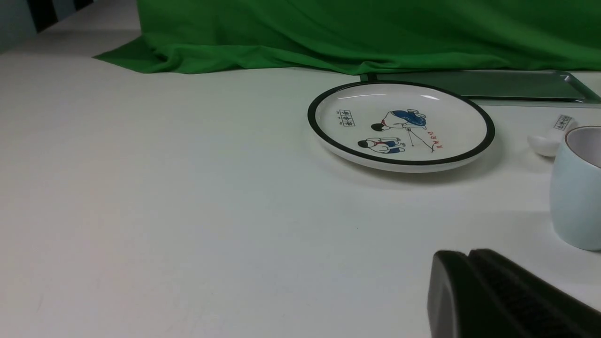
Prompt: Where along the depth axis is the surface at column 241, row 285, counting from the camera?
Response: 28.8 centimetres.

Prompt: In this picture, how far from the camera is the surface at column 394, row 104?
Response: 50.2 centimetres.

Prompt: What distance separates the surface at column 310, row 210 from the camera?
Response: 35.4 centimetres.

Prompt: Who's farther from the camera here, the surface at column 307, row 259 or the surface at column 168, row 139?
Response: The surface at column 168, row 139.

Prompt: What's the depth to the surface at column 219, row 244?
Response: 32.0 centimetres.

Prompt: How far does the camera sit from the surface at column 424, row 251?
Response: 31.5 centimetres.

